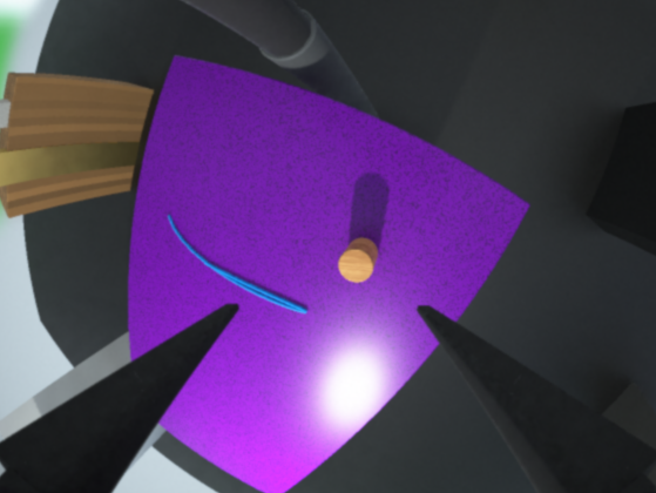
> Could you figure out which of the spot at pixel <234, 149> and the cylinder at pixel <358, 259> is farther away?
The spot at pixel <234, 149>.
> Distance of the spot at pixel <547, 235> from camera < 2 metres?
Yes.
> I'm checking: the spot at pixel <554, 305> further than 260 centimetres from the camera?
No.
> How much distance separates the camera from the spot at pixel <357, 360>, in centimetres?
45.0 centimetres.
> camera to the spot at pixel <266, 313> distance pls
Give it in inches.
18.6 inches.
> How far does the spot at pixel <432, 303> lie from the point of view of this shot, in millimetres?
388 millimetres.
